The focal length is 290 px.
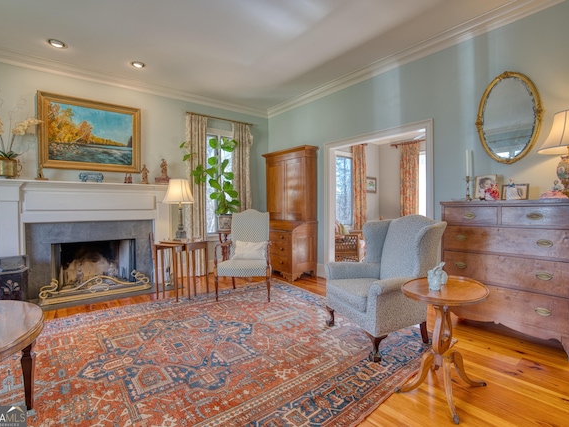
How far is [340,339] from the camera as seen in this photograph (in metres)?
2.54

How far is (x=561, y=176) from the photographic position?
236 cm

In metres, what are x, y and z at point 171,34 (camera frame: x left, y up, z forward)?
(1.22, 1.94, 3.16)

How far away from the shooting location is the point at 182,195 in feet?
12.6

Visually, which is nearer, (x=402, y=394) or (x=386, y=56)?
(x=402, y=394)

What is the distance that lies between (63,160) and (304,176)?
3396 millimetres

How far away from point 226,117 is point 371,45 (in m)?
2.87

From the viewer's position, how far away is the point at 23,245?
355 cm

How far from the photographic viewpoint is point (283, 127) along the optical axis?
555cm

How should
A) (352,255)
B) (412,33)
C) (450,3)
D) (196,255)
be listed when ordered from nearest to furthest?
(450,3) < (412,33) < (196,255) < (352,255)

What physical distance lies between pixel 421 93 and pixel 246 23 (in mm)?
2126

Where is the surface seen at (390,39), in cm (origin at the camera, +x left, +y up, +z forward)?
(-118, 194, 327)

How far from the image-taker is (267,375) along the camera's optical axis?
2.01 meters

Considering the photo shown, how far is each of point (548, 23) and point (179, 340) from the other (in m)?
4.27

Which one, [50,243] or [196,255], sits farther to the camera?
[196,255]

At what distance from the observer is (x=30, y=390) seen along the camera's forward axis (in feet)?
5.43

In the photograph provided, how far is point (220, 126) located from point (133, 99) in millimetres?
1438

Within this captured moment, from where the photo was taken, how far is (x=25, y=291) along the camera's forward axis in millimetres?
3275

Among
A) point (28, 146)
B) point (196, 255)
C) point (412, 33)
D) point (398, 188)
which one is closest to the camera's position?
point (412, 33)

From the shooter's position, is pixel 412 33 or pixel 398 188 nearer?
pixel 412 33

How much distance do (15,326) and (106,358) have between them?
85cm

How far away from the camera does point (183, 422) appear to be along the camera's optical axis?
1570 mm

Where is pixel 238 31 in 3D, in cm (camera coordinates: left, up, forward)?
(49, 194, 311)
